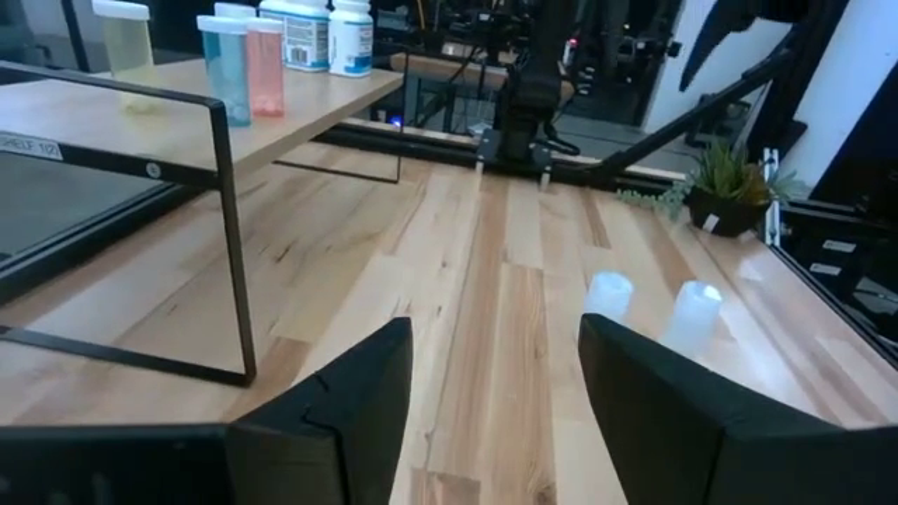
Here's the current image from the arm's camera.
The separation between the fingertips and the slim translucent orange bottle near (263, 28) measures 28.2 centimeters.
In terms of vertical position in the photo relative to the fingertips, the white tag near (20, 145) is further up.
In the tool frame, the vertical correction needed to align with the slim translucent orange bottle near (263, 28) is 9.5 centimeters up.
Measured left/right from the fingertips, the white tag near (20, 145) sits 23.2 centimeters to the left.
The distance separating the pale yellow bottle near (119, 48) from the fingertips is 30.2 centimeters.
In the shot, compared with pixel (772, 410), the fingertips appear higher.
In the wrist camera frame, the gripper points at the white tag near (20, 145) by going up.
